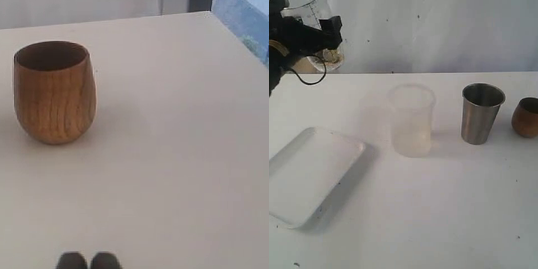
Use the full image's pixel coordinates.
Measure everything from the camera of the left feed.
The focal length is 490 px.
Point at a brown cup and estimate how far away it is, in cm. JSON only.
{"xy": [54, 94], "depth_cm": 43.4}
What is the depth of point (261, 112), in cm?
52.3
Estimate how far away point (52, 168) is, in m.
0.45
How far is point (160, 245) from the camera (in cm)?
36.7
